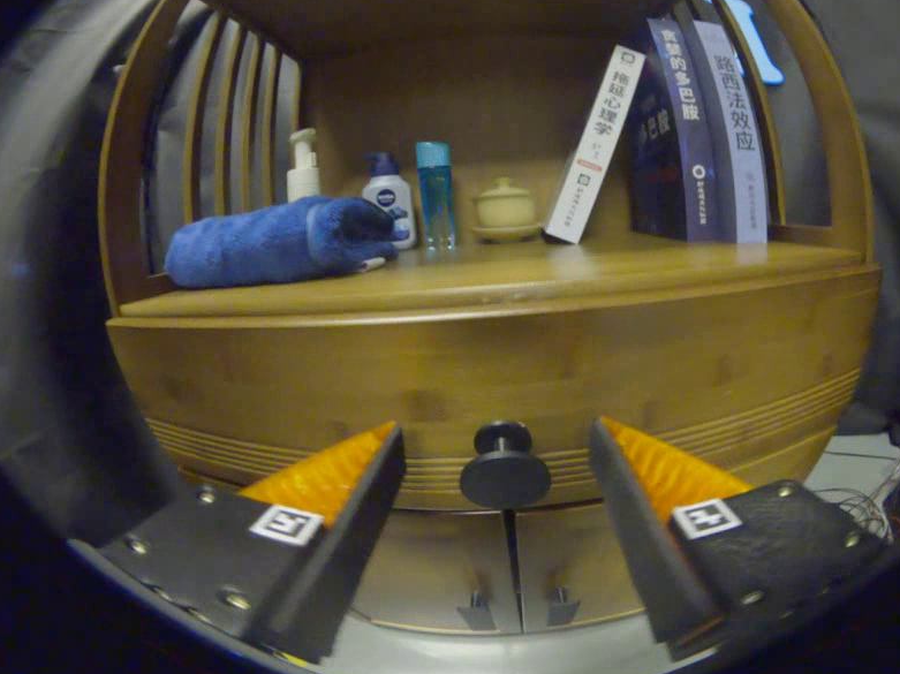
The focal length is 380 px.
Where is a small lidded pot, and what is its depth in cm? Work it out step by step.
Location: (506, 207)
Edge pixels: (475, 209), (537, 209)
Size in the image = 537 - 475 = 62 px
True size: about 7.0 cm
Depth = focal length * true size / size in the image = 380 * 7.0 / 62 = 42.9 cm
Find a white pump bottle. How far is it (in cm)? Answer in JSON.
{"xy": [303, 165], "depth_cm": 39.7}
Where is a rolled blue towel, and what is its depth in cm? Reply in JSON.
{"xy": [279, 243], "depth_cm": 21.6}
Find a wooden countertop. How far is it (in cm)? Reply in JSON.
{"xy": [560, 277], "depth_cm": 17.9}
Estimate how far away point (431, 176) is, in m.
0.415
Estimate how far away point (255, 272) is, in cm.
22.2
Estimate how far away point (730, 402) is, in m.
0.175
